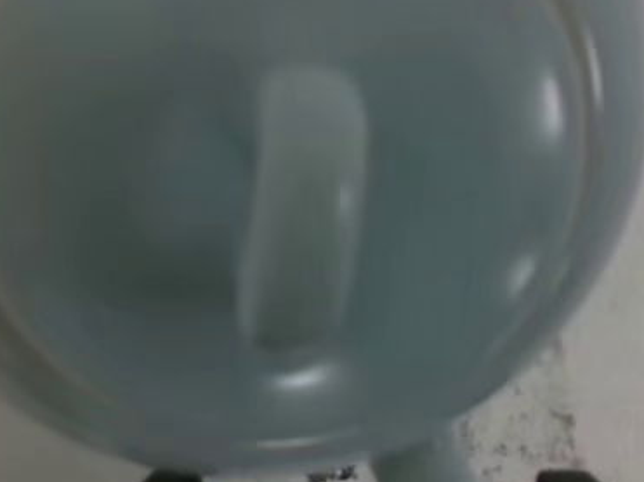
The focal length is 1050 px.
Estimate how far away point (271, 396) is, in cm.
14.9
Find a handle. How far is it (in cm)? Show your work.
Position in the image: (311, 174)
Opposite edges: (288, 350), (322, 67)
Size in the image = √((322 - 288)² + (350 - 67)²) = 285 px
Physical size ≈ 3.9 cm
Distance = focal length · physical size / size in the image = 1050 · 3.9 / 285 = 14.4 cm
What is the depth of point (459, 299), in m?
0.153
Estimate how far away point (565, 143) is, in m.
0.152
